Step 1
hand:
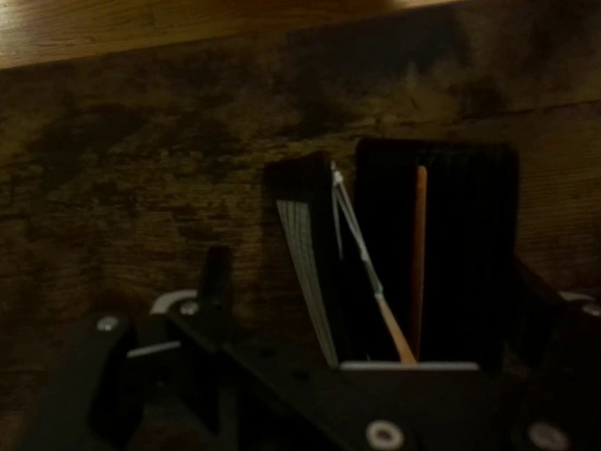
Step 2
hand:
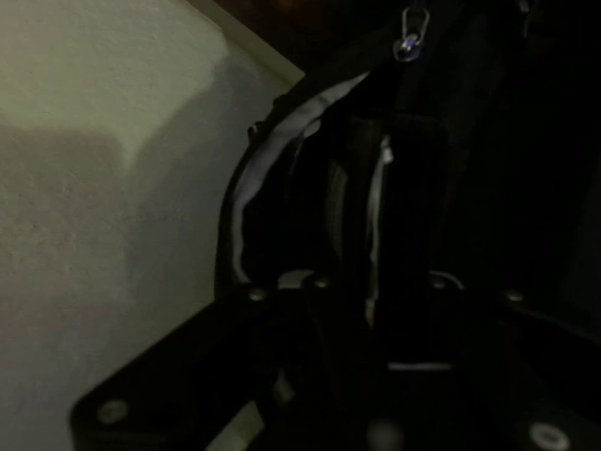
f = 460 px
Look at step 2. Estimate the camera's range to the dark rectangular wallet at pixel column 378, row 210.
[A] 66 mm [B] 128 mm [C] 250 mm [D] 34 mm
B
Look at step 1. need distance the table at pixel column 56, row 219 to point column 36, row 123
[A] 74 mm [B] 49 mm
B
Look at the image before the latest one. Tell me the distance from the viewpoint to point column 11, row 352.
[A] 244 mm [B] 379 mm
A
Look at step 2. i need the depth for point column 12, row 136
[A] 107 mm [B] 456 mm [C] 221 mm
C
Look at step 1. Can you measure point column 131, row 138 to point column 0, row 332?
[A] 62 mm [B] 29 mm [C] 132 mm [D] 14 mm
C
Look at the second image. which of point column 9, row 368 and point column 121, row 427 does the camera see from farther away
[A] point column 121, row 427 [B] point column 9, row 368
B
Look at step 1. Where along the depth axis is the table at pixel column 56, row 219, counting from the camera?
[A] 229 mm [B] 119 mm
A
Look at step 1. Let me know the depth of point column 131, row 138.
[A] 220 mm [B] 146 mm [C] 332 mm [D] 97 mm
A
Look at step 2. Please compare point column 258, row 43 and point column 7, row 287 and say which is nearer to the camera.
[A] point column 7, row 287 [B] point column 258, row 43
A
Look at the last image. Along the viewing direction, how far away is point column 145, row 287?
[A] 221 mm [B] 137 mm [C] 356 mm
A
